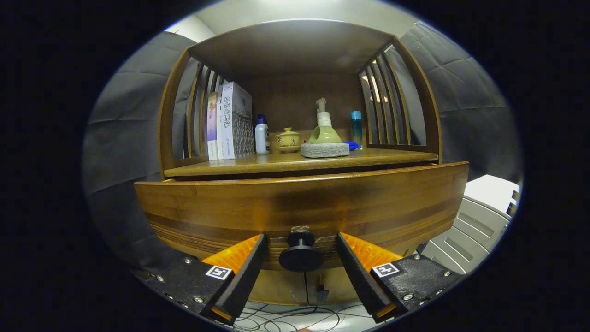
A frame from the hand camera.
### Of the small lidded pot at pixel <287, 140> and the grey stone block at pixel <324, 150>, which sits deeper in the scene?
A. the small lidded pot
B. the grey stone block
A. the small lidded pot

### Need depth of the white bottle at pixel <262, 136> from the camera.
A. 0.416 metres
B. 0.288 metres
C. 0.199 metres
A. 0.416 metres

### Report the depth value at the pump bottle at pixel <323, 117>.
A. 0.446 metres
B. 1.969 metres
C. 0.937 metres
A. 0.446 metres

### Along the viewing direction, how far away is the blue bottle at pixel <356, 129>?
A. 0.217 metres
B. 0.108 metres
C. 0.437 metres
C. 0.437 metres

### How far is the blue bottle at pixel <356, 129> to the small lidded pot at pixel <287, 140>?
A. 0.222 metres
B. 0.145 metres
A. 0.222 metres

